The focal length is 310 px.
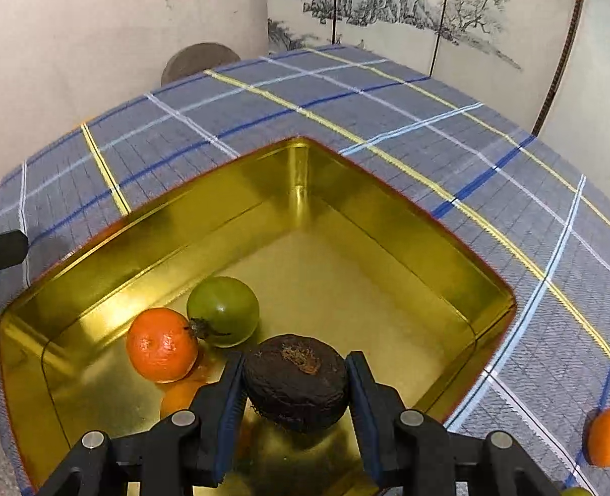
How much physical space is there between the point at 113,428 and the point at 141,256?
10.5 cm

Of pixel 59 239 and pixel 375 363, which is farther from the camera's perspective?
pixel 59 239

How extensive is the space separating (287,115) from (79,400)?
1.075 feet

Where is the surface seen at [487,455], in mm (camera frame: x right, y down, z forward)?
(49, 52, 57)

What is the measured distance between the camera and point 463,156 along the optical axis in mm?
294

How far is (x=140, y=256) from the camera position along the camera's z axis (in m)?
0.173

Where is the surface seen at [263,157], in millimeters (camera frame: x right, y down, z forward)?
(-27, -60, 197)

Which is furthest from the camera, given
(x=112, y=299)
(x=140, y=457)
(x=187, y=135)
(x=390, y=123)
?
(x=390, y=123)

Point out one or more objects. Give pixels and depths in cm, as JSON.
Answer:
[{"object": "dark brown fruit", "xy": [296, 382], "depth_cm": 9.1}, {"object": "gold tin box", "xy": [400, 241], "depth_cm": 18.6}]

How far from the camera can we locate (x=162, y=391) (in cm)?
13.9

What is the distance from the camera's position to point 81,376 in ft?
0.449

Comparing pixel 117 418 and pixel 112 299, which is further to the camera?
pixel 112 299

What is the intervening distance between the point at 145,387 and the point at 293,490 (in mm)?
94

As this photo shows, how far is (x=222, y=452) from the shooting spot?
0.066m

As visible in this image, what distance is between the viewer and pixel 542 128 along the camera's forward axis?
1.873 ft

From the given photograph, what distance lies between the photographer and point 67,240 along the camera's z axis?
20.6 cm

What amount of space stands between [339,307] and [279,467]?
0.094 metres

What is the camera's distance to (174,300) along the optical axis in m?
0.173
